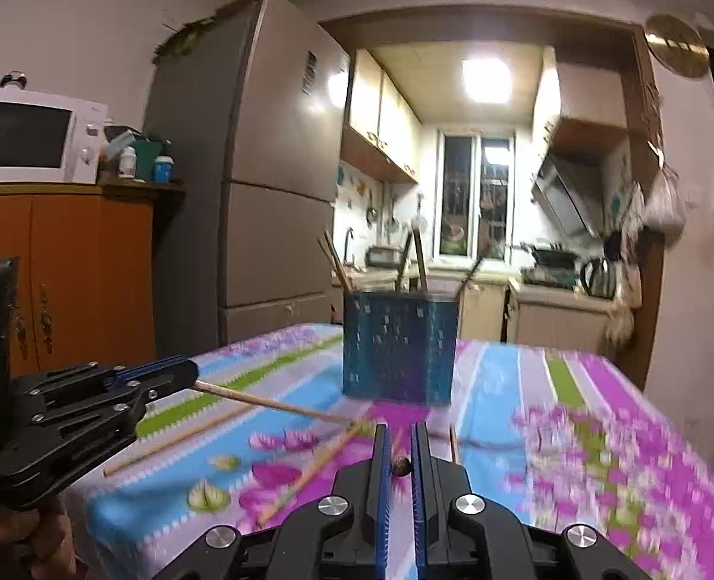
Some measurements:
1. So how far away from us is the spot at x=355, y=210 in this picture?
10.4 feet
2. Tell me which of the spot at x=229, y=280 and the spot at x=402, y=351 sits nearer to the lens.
The spot at x=402, y=351
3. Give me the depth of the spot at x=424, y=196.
11.8 feet
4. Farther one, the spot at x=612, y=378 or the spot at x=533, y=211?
The spot at x=533, y=211
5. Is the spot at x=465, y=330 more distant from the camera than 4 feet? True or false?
True
